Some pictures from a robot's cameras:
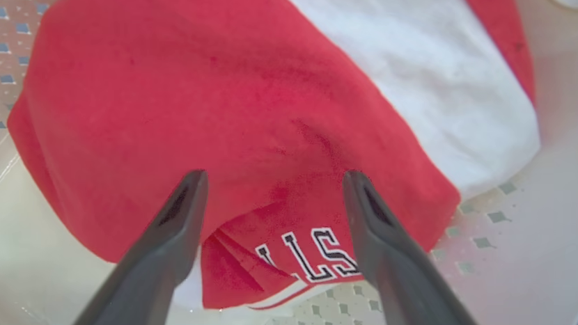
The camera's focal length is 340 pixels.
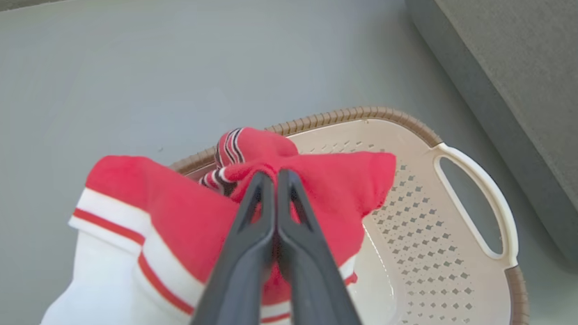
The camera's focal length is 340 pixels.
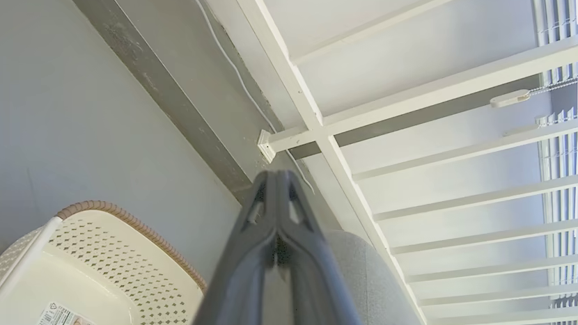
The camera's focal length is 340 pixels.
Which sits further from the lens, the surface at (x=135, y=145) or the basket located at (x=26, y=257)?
surface at (x=135, y=145)
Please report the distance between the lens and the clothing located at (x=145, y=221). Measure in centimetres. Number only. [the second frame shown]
12.6
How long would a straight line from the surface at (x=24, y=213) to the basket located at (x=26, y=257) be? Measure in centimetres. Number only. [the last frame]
18.9
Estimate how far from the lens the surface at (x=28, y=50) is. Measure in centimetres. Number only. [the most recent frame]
46.6
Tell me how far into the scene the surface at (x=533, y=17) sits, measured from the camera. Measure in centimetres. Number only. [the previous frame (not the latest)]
33.3
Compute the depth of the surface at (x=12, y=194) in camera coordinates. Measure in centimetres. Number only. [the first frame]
16.6
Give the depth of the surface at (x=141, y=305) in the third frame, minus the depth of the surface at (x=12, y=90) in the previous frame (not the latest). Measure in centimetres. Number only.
15.2
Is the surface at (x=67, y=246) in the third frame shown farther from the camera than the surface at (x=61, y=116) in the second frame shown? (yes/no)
yes
